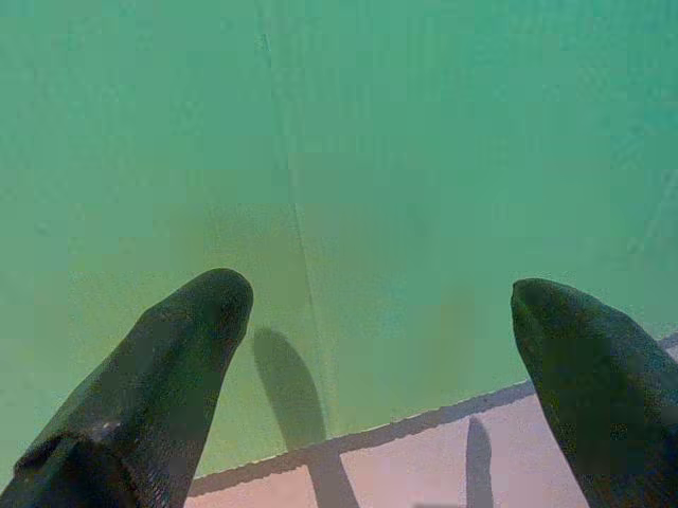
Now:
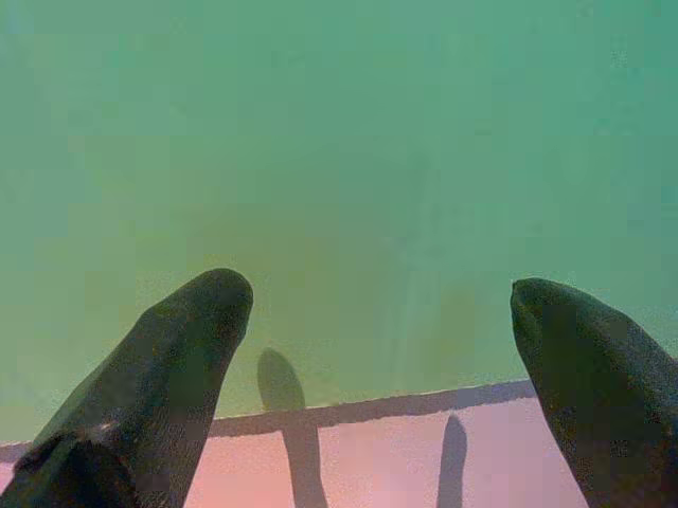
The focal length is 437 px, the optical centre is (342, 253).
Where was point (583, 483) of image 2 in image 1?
on the gripper
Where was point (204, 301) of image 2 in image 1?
on the gripper
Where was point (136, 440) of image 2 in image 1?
on the gripper
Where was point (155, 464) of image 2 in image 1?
on the gripper
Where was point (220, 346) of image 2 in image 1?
on the gripper
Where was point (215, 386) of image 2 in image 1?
on the gripper
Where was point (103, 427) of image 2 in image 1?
on the gripper
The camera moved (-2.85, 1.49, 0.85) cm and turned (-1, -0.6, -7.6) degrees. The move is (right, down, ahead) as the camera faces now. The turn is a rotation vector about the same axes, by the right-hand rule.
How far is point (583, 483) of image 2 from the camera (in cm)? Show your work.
Match in image 1: it moves with the camera, so can't triangulate
Estimated depth ≈ 7.7 cm
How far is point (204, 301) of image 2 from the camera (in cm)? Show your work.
Match in image 1: it moves with the camera, so can't triangulate
Estimated depth ≈ 8.1 cm
